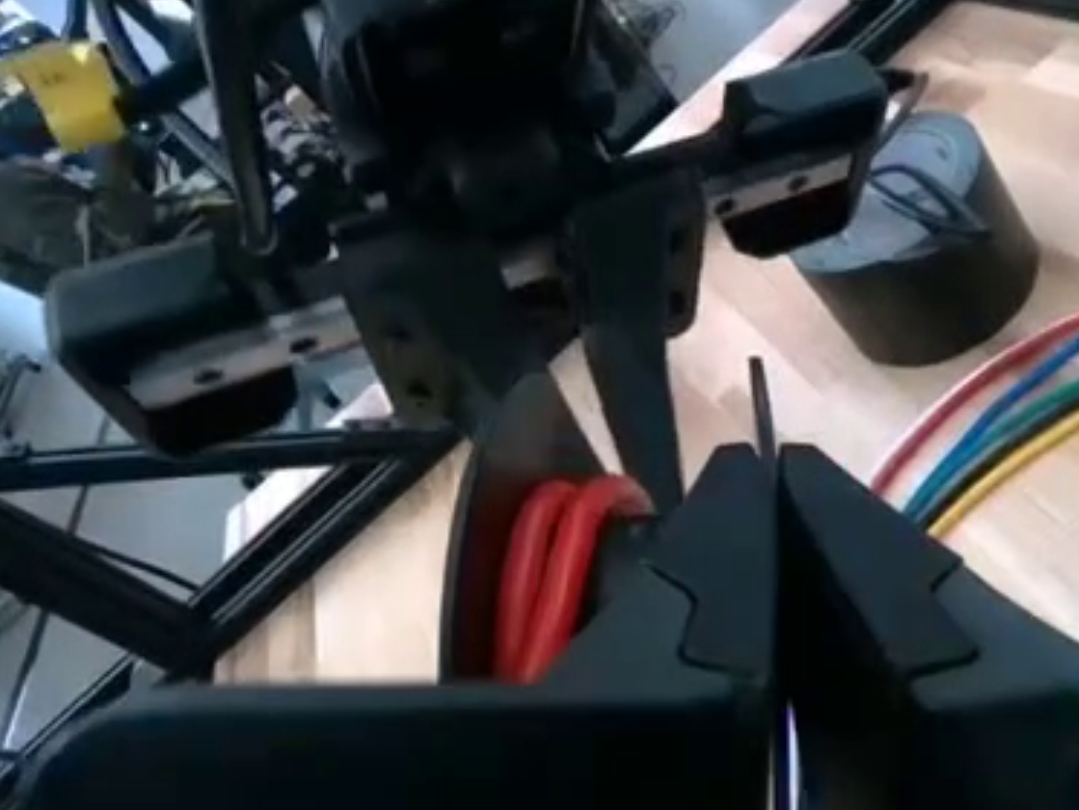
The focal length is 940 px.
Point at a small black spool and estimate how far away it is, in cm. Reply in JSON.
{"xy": [921, 279], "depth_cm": 41.4}
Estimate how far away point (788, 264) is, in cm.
58.4
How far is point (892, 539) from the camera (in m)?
0.078
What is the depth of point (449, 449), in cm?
67.3
